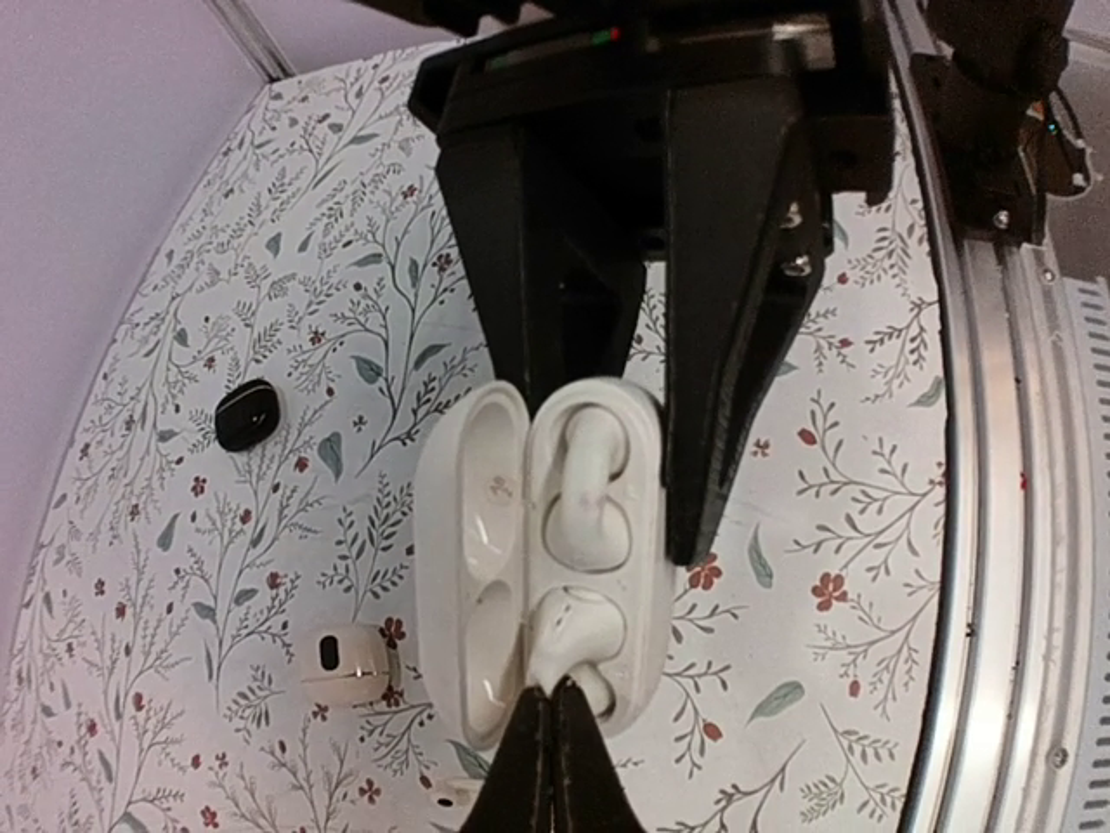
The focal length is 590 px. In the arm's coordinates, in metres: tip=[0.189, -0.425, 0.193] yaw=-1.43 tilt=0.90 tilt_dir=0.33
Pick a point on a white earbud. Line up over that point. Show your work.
White earbud: at (587, 533)
Where the gripper would land: (646, 680)
Error right in the image ≈ 0.008 m (as if seen from straight overhead; perspective puts the point's pixel left of the landing spot)
Error up in the image ≈ 0.029 m
Image right, in the arm's axes = (cos(yaw), sin(yaw)) = (cos(-1.43), sin(-1.43)) = (0.140, -0.990)
Image up, in the arm's axes = (-sin(yaw), cos(yaw)) = (0.990, 0.140)
Move = error right × image right + error up × image up = 0.008 × (0.140, -0.990) + 0.029 × (0.990, 0.140) = (0.030, -0.004) m
Target = tip + move = (0.189, -0.425) + (0.030, -0.004) = (0.219, -0.429) m
Distance to move = √(0.030² + (-0.004)²) = 0.030 m
Lined up before the move (within 0.02 m)? 0.030 ≥ 0.02, so no
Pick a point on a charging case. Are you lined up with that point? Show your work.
Charging case: at (491, 464)
Where the gripper would land: (646, 680)
Error right in the image ≈ -0.006 m
Error up in the image ≈ 0.039 m
Image right, in the arm's axes = (cos(yaw), sin(yaw)) = (cos(-1.43), sin(-1.43)) = (0.140, -0.990)
Image up, in the arm's axes = (-sin(yaw), cos(yaw)) = (0.990, 0.140)
Move = error right × image right + error up × image up = -0.006 × (0.140, -0.990) + 0.039 × (0.990, 0.140) = (0.038, 0.011) m
Target = tip + move = (0.189, -0.425) + (0.038, 0.011) = (0.227, -0.414) m
Distance to move = √(0.038² + 0.011²) = 0.040 m
Lined up (within 0.02 m)? 0.040 ≥ 0.02, so no
